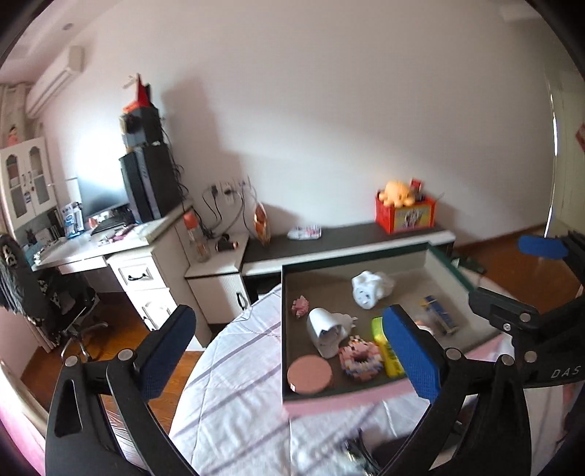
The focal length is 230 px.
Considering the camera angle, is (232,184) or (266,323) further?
(232,184)

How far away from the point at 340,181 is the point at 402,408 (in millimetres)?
1212

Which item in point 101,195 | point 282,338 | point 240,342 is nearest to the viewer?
point 282,338

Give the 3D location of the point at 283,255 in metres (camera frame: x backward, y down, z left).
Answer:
(-1.150, 0.070, 0.021)

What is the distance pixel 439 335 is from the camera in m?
0.242

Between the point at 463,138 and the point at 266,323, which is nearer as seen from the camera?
the point at 266,323

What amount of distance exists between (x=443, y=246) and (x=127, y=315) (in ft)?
7.367

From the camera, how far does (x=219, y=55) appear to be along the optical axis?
91.0 centimetres

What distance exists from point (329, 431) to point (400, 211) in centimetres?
115.1

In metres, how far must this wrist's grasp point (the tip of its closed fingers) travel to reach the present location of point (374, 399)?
0.172

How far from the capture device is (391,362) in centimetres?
21.7

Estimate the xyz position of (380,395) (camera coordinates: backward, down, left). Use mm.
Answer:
(-180, 162, -98)

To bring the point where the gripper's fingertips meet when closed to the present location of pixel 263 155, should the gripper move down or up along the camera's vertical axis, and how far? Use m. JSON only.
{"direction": "up", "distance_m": 0.508}

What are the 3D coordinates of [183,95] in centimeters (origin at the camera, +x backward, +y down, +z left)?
(-100.2, -83.9, 59.8)

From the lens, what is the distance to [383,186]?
49.57 inches

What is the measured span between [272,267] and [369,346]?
2.769 feet

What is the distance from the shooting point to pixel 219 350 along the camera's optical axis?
294mm

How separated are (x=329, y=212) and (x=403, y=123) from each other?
0.737 metres

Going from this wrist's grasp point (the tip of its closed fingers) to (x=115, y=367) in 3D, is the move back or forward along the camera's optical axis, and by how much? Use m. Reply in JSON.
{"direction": "back", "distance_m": 0.079}

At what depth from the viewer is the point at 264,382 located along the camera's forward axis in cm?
24.2

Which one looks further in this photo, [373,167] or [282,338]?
[373,167]

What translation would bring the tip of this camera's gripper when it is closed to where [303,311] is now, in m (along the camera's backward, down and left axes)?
(-0.201, 0.073, -0.025)

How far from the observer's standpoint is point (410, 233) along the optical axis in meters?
1.126

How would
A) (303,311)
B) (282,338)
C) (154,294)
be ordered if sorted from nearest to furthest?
(282,338)
(303,311)
(154,294)

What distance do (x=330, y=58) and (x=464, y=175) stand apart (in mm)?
1210

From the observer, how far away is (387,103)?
1.046 m

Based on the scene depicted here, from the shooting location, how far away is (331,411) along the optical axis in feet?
0.626
